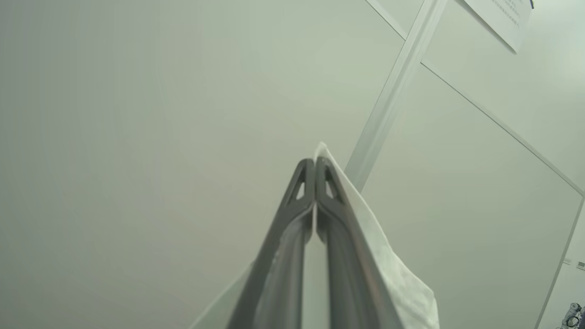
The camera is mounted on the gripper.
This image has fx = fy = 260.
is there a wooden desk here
nope
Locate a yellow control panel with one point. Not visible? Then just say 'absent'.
absent
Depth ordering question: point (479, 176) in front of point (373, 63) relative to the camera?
nope
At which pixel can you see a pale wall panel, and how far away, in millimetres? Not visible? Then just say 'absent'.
(126, 102), 431mm
